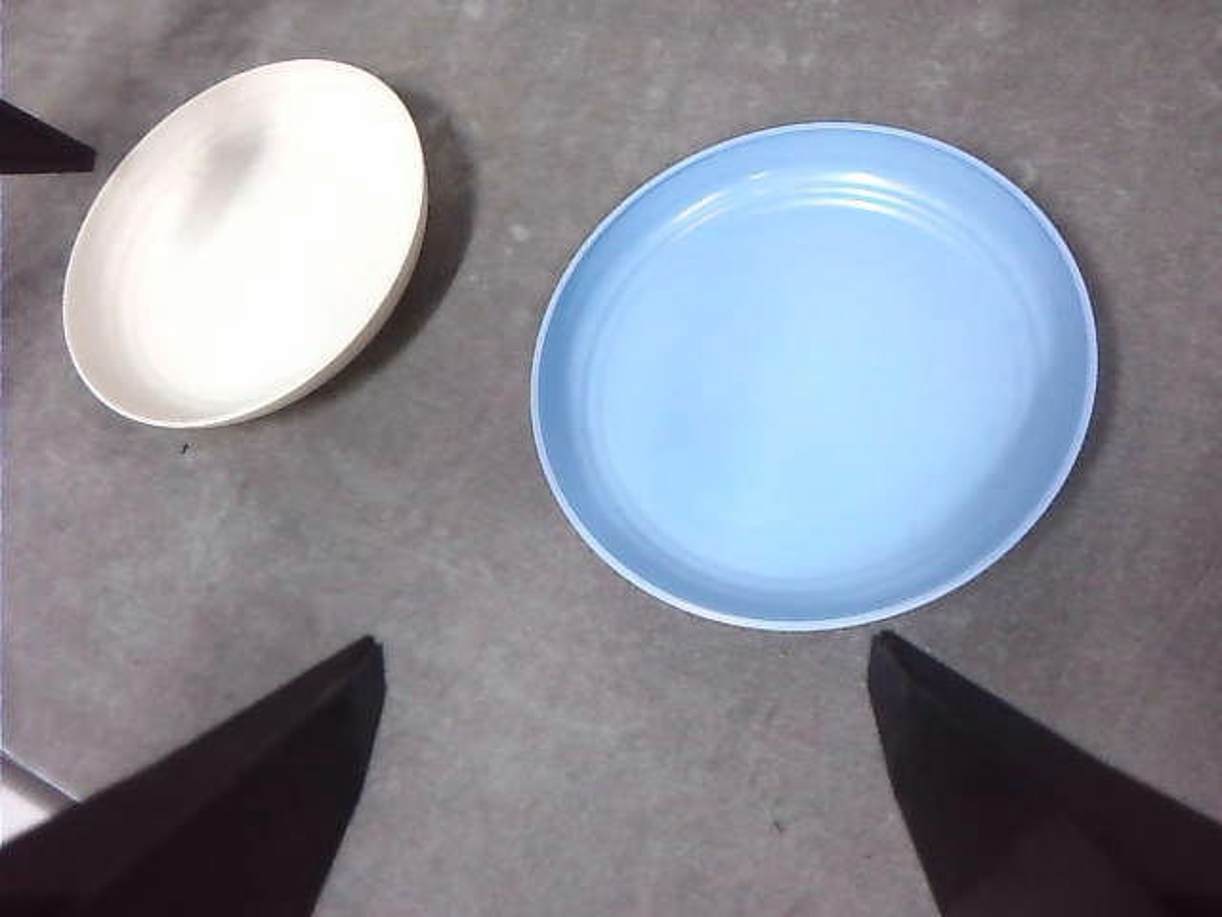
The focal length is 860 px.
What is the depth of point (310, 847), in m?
0.100
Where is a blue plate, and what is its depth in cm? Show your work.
Position in the image: (820, 373)
Edges: (531, 377), (1098, 377)
Size in the image = 1098 - 531 = 567 px
Actual size ≈ 19.7 cm
Distance = focal length * actual size / size in the image = 860 * 19.7 / 567 = 29.9 cm
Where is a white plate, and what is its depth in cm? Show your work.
Position in the image: (245, 237)
Edges: (98, 398), (398, 98)
Size in the image = sqrt((398 - 98)^2 + (398 - 98)^2) = 424 px
Actual size ≈ 19.7 cm
Distance = focal length * actual size / size in the image = 860 * 19.7 / 424 = 40.0 cm
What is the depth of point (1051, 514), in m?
0.294
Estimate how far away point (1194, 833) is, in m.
0.072
